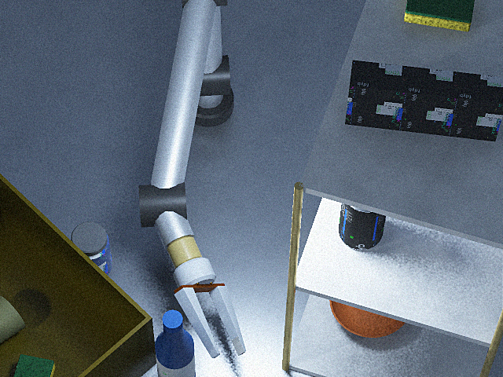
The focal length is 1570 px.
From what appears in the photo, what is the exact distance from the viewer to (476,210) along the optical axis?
200.9 cm

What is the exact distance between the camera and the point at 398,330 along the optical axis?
8.366 ft

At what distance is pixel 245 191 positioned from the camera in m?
2.693

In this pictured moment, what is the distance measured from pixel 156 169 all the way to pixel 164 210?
7.2 centimetres

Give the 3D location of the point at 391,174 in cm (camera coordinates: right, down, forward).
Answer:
(18.2, -1.8, 203.4)

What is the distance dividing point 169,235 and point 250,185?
0.266m

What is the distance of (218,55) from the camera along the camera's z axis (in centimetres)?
265.3

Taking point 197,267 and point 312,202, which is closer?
point 197,267

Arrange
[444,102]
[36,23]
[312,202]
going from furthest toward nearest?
[36,23] → [312,202] → [444,102]

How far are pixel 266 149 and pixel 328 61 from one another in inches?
8.61

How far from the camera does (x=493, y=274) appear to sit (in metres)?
2.283

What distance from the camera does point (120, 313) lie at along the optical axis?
247.8 cm

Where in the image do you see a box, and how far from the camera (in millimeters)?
(424,100), 2000 millimeters

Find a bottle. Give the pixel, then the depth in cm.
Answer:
[174,348], 235.9 cm

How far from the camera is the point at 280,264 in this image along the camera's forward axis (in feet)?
8.604

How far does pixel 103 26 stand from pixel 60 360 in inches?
26.22

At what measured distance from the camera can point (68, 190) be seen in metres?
2.689

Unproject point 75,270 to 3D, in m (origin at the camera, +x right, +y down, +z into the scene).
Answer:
(-0.283, 0.132, 2.518)

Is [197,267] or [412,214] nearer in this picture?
[412,214]
